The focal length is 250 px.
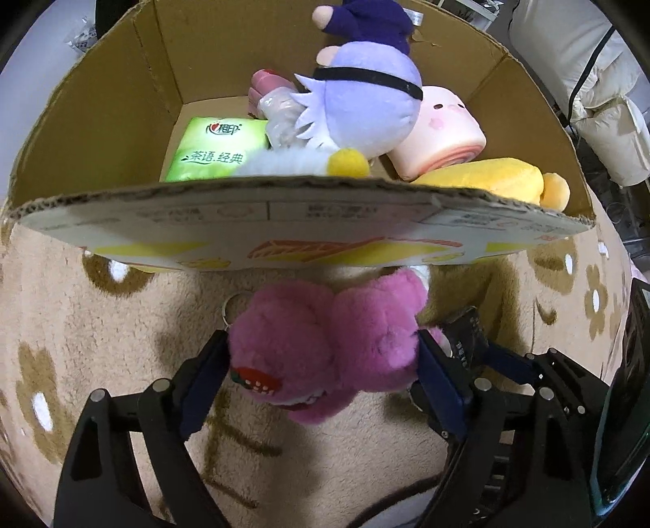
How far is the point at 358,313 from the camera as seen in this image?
10.6 cm

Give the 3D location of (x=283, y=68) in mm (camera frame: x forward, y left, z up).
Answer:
(134, 27, 138)

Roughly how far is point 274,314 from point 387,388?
6.0 cm

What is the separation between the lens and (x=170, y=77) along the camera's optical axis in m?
0.114

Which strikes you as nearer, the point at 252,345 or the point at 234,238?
the point at 234,238

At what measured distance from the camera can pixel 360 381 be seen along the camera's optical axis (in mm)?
99

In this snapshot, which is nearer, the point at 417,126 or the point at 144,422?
the point at 144,422

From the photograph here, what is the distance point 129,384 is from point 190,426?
9.5 cm

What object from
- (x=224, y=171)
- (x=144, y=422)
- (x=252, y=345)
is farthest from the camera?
(x=224, y=171)

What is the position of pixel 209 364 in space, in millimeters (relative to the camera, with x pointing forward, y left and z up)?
(85, 44, -38)

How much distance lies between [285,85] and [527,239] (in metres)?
0.158

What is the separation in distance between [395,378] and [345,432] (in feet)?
0.223

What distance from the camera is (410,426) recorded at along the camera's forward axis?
5.49 inches

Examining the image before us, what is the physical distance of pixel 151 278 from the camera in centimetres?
13.0

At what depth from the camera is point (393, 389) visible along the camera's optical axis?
0.332ft

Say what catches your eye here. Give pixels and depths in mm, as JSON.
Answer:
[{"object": "cardboard box", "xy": [284, 239], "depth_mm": 75}, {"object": "pink plush", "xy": [325, 349], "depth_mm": 99}]

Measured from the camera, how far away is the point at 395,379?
0.319ft

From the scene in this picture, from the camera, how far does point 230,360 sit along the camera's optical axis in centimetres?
9.5
